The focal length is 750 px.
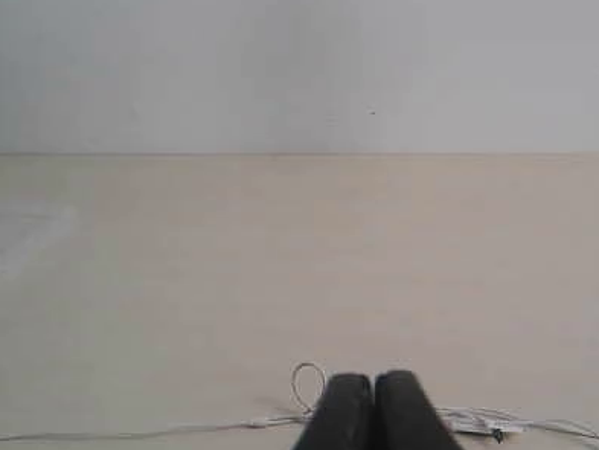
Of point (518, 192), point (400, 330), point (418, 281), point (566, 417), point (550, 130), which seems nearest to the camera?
point (566, 417)

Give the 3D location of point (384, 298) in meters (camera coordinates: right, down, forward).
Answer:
(0.059, 0.051, 0.519)

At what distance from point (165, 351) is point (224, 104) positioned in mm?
342

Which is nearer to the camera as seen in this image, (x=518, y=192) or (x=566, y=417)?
(x=566, y=417)

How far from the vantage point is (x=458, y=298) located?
1.674ft

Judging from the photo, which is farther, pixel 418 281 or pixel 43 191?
pixel 43 191

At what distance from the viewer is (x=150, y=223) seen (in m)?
0.66

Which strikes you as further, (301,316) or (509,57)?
(509,57)

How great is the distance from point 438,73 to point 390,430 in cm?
64.2

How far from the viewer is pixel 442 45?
688 millimetres

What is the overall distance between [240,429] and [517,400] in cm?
15.5

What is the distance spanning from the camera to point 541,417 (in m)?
0.40

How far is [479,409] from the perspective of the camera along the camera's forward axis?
1.347ft

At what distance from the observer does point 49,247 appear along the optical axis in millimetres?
635

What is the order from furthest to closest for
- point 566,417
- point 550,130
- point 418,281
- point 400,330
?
point 550,130, point 418,281, point 400,330, point 566,417

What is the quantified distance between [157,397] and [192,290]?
0.12 meters

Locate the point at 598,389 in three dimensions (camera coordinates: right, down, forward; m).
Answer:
(0.168, 0.093, 0.414)

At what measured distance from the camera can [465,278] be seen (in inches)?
20.90

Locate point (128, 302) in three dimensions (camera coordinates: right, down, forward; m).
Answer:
(-0.121, 0.055, 0.548)

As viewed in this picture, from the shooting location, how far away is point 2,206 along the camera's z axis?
715mm

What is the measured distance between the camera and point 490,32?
2.207 ft

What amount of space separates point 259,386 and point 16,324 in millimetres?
194

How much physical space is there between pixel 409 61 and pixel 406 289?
10.56 inches
